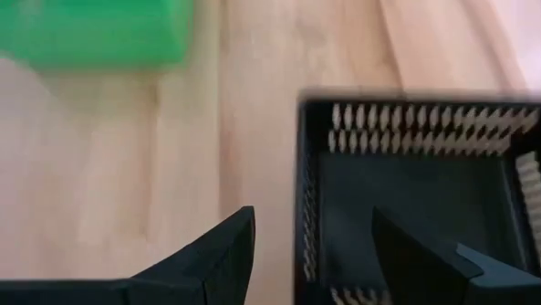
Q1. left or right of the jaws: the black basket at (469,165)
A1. The answer is right.

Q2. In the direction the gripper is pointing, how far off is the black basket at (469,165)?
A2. Around 9.0 centimeters to go.

